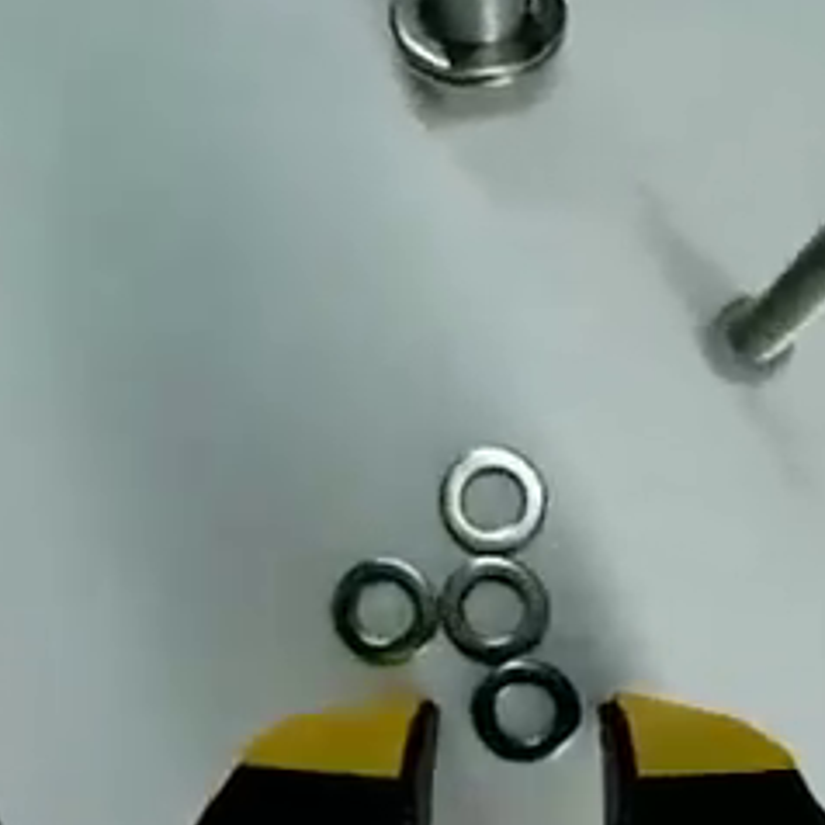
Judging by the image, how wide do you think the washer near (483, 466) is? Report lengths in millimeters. 19 mm
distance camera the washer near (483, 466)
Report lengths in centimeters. 13.3 cm
